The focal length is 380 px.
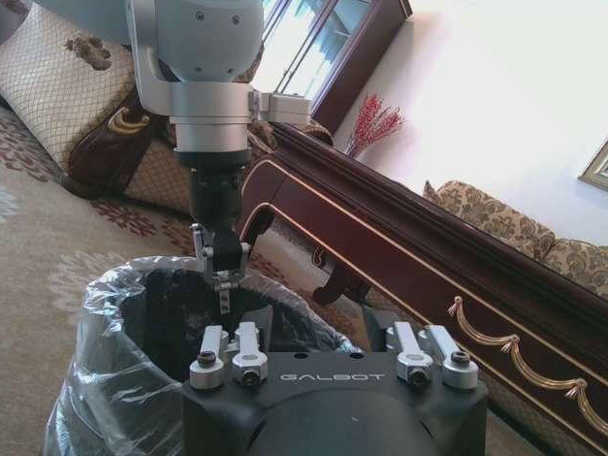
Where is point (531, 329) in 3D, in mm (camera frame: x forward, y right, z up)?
(645, 390, -174)

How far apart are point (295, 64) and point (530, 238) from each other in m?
2.265

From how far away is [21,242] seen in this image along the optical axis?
2.493 feet

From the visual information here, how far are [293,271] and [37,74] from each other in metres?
1.268

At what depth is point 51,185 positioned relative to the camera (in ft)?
3.599

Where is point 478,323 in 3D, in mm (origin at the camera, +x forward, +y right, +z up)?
(689, 319, -175)

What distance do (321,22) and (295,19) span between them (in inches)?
13.44

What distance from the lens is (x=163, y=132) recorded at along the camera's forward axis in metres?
1.233

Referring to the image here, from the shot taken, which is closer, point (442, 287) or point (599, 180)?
point (442, 287)

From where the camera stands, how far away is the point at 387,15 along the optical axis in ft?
9.954

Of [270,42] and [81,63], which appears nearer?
[81,63]

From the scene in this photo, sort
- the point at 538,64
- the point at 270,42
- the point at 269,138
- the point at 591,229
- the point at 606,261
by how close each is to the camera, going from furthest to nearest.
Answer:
the point at 270,42 > the point at 538,64 > the point at 591,229 > the point at 606,261 > the point at 269,138

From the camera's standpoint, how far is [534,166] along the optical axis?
8.367 feet

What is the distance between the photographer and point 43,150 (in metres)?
1.299

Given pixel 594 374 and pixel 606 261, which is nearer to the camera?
pixel 594 374

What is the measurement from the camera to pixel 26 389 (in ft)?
1.564

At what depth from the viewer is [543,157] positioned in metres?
2.535

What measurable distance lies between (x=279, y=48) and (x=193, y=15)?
3.482 meters

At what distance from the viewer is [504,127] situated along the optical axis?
106.02 inches

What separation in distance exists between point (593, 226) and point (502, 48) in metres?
1.435

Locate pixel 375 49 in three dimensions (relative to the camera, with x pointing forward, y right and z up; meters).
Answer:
(3.150, 0.594, 1.477)

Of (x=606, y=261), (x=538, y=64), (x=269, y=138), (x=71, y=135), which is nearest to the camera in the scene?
(x=71, y=135)

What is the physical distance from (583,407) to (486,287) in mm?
228
